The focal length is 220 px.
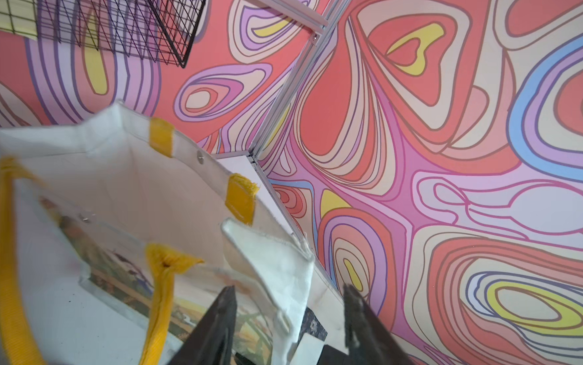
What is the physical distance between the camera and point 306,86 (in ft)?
2.221

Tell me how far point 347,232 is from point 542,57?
513 millimetres

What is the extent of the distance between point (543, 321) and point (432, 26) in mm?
568

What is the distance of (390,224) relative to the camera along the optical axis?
22.63 inches

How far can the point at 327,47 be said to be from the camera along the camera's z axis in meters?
0.611

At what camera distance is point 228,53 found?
0.511 m

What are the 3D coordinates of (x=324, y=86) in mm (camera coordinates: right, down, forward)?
(94, -261, 636)

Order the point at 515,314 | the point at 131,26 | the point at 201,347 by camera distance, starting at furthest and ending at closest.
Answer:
the point at 515,314, the point at 131,26, the point at 201,347

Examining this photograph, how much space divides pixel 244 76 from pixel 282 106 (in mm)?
179

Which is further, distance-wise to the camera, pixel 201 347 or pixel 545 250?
pixel 545 250

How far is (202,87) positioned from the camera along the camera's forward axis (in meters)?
0.537

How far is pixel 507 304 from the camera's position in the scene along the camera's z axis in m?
0.452

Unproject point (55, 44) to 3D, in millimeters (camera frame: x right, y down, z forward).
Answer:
(-368, -201, 330)

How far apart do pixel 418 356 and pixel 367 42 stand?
2.475ft

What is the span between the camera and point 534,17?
0.361 meters

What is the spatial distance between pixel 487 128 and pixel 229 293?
53.5cm

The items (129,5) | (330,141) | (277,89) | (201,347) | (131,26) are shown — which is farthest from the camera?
(277,89)

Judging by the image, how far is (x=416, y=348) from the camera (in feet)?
1.932

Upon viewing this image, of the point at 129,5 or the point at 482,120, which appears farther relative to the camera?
the point at 482,120

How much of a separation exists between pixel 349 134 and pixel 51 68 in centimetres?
61.2

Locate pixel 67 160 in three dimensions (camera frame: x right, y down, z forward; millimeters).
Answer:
(-185, -17, 179)

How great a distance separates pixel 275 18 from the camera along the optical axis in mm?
510

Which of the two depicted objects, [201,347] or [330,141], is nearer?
[201,347]
